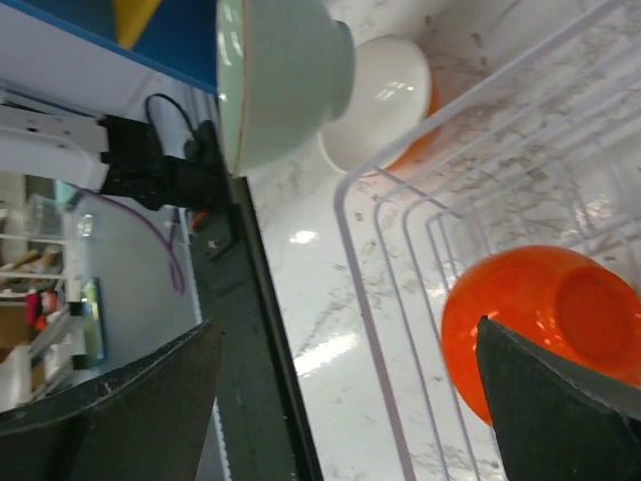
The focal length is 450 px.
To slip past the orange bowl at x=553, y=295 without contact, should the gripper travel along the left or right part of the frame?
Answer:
left
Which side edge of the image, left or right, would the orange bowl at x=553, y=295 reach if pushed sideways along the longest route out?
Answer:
left
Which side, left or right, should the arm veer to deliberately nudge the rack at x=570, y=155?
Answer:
right
